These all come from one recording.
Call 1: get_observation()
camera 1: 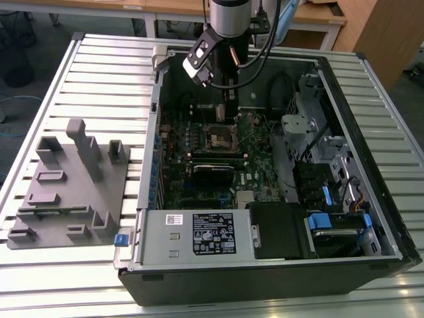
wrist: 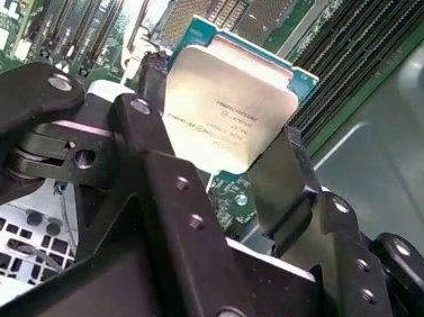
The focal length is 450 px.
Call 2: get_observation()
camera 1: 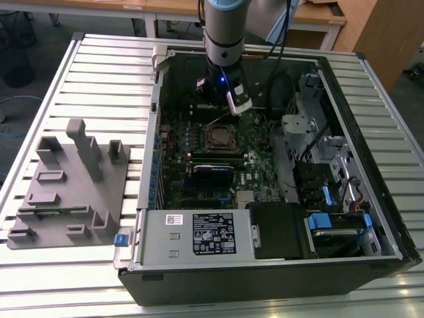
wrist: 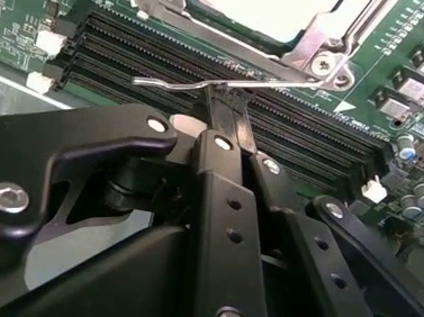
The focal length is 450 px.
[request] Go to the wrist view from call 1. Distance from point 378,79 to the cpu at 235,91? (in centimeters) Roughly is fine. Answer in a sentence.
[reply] The straight-line distance between the cpu at 235,91 and point 378,79 is 12cm.
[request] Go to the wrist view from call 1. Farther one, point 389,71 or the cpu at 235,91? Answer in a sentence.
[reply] Measured from the camera, the farther of point 389,71 and the cpu at 235,91 is point 389,71.
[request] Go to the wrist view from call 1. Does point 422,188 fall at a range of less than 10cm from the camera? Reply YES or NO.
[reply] NO
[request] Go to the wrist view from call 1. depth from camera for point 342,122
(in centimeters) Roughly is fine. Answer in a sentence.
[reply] The depth of point 342,122 is 25cm.
